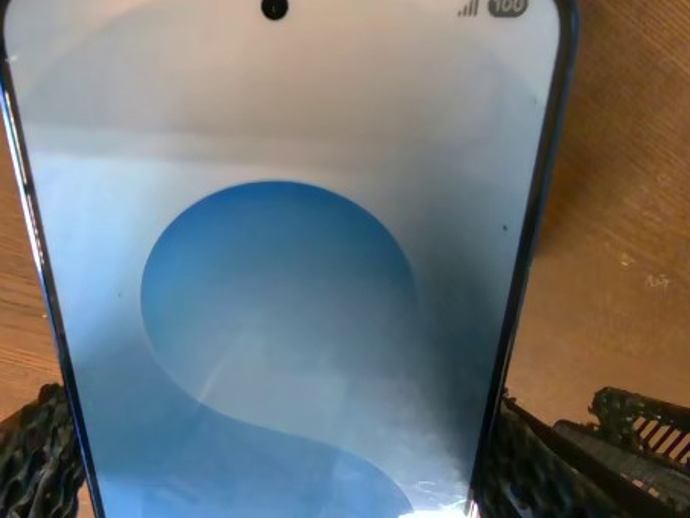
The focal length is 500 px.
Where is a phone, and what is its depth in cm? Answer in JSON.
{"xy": [282, 128], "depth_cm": 6.7}
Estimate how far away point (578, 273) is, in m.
0.316
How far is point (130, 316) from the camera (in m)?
0.080
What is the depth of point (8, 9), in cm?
6.3
